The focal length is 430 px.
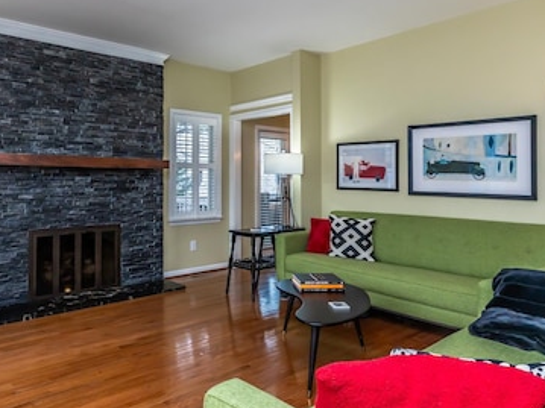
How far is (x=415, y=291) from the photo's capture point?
11.2 feet

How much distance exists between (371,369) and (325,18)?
361 centimetres

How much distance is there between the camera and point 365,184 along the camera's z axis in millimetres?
4654

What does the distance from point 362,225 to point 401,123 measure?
1.08 meters

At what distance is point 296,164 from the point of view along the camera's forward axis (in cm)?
450

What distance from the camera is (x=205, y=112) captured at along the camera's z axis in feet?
17.8

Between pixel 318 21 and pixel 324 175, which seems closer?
pixel 318 21

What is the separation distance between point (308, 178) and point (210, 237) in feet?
5.08

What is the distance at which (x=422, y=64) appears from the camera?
425 cm

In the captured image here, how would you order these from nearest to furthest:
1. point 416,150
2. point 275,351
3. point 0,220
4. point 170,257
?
point 275,351
point 0,220
point 416,150
point 170,257

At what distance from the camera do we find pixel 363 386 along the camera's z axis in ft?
2.91

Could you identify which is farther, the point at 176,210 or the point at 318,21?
the point at 176,210

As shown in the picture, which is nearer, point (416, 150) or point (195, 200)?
point (416, 150)

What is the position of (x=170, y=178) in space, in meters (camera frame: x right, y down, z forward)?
(-1.25, -0.31, 5.08)

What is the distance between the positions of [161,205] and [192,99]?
4.62ft

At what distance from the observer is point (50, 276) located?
3.99 m

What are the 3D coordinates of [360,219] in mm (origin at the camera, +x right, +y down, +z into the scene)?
(829, 148, 4362)

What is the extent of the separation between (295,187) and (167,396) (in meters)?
2.98

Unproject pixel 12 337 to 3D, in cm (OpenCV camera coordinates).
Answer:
(-196, 101, 299)

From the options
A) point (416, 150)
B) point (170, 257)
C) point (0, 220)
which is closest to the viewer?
point (0, 220)

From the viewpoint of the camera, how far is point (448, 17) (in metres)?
4.02

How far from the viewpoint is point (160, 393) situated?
2.31m

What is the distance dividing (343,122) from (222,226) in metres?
2.04
